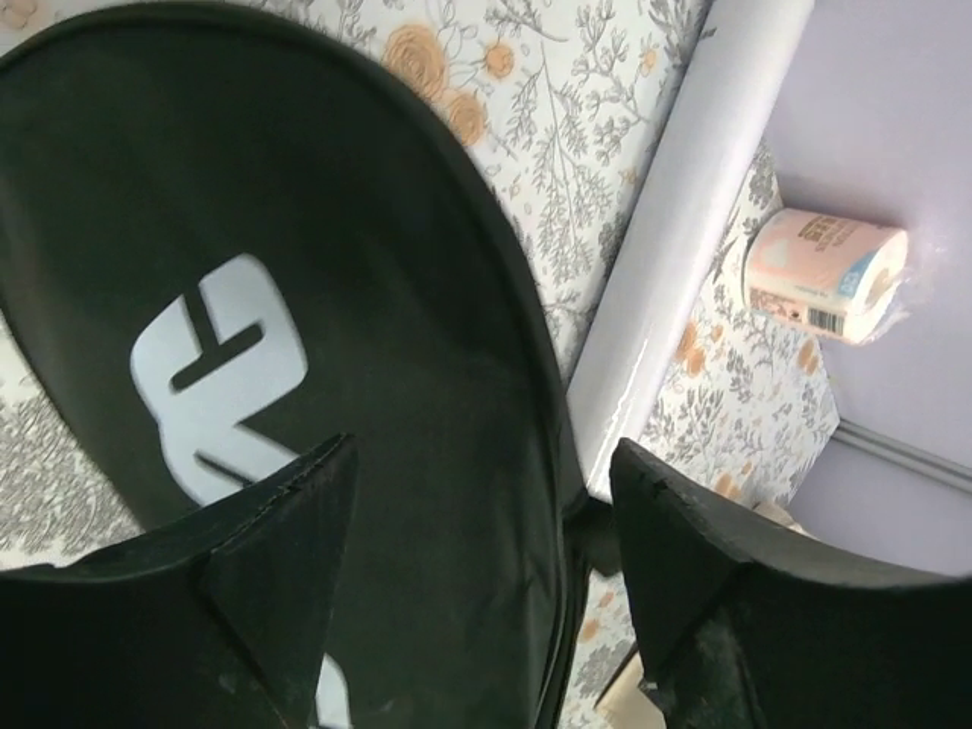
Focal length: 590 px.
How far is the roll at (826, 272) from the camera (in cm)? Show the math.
True size ≈ 11.0 cm
Endpoints: (815, 333), (837, 215)
Size in pixels = √((837 - 815)² + (333 - 215)²) = 120 px
Distance = focal length · true size / size in pixels = 590 · 11.0 / 120 = 54.1 cm
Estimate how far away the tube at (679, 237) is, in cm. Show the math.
True size ≈ 6.3 cm
Endpoints: (632, 219), (714, 251)
Size in pixels = √((714 - 632)² + (251 - 219)²) = 88 px
Distance = focal length · true size / size in pixels = 590 · 6.3 / 88 = 42.2 cm
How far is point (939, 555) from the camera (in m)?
0.823
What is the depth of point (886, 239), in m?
0.510
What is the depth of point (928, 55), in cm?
39.2
